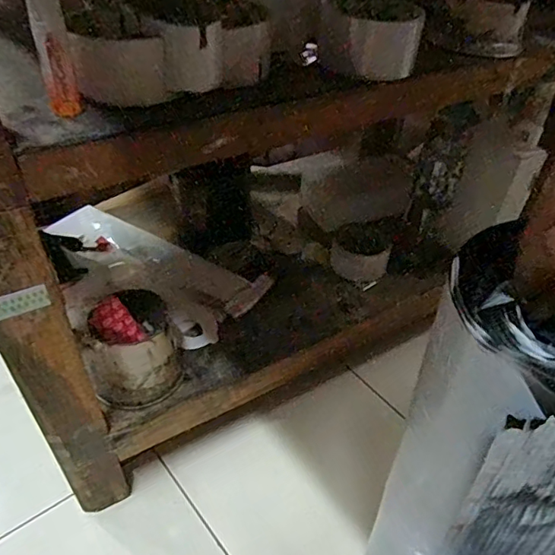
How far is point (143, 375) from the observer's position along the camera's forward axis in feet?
1.787

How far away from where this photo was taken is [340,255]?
0.738 metres

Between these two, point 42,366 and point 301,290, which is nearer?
point 42,366

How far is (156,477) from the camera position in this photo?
64.1 cm

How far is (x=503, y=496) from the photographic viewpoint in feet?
0.731

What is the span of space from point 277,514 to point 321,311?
0.861ft

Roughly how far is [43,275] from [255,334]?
308 mm

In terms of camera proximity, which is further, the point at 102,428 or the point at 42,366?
the point at 102,428

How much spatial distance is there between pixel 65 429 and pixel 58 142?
28.2cm

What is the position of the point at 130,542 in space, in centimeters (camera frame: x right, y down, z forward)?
(-16.8, 30.3, 58.6)

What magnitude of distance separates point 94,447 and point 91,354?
0.311 ft

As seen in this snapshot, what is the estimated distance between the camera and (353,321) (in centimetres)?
69.1

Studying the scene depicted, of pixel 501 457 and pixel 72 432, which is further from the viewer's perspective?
pixel 72 432

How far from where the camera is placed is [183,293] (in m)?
0.690

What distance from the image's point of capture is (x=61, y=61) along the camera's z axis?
353mm

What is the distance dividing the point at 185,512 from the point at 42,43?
1.662 ft

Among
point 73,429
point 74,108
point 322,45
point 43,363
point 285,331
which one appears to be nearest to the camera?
point 74,108

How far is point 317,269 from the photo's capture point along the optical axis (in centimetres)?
72.8

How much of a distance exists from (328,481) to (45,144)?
517mm

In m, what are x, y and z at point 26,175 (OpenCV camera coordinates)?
(-0.160, -0.065, 0.344)

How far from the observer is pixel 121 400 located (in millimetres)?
553

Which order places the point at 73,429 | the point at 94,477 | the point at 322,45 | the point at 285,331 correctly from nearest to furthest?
1. the point at 73,429
2. the point at 94,477
3. the point at 285,331
4. the point at 322,45

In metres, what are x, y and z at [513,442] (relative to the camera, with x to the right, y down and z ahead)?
(0.097, 0.067, 0.203)
